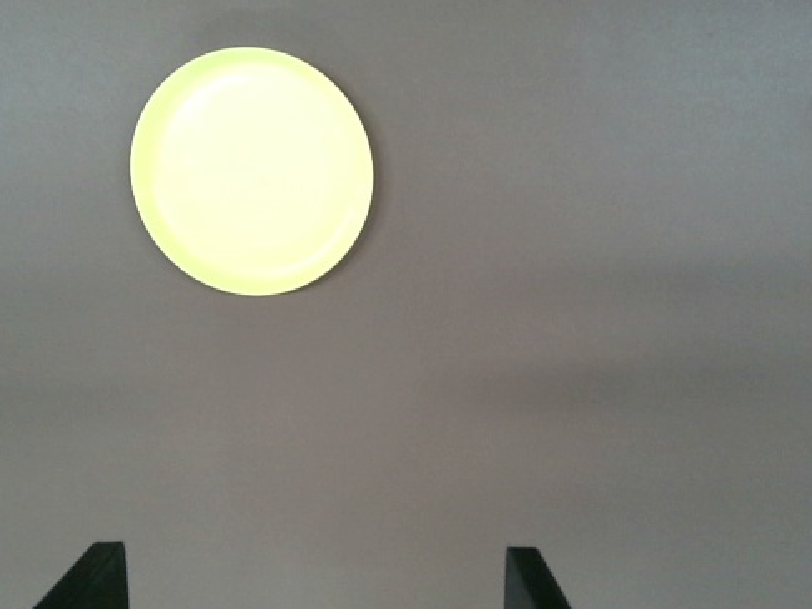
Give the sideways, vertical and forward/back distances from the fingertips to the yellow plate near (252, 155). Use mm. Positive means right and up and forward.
[-73, 154, 355]
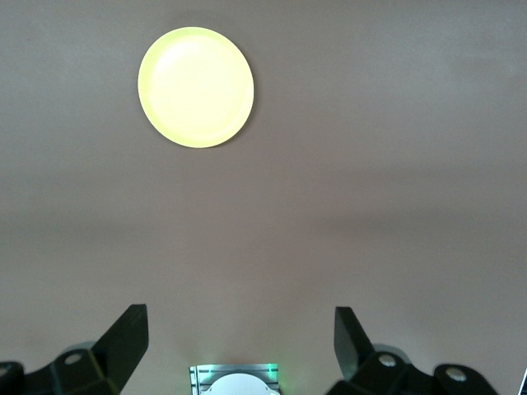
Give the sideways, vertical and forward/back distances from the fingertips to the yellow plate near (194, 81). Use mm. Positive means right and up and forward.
[-101, 208, 383]
